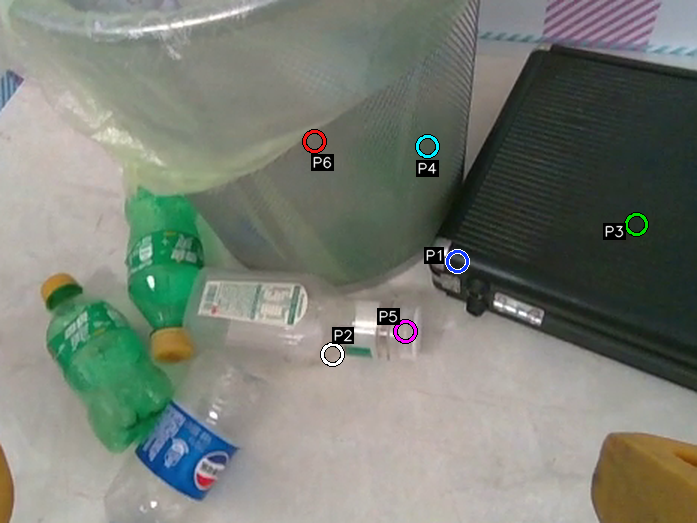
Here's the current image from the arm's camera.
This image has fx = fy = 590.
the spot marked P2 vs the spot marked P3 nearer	The spot marked P3.
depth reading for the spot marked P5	15 inches.
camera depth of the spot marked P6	11 inches.
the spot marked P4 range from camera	14 inches.
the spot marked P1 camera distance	15 inches.
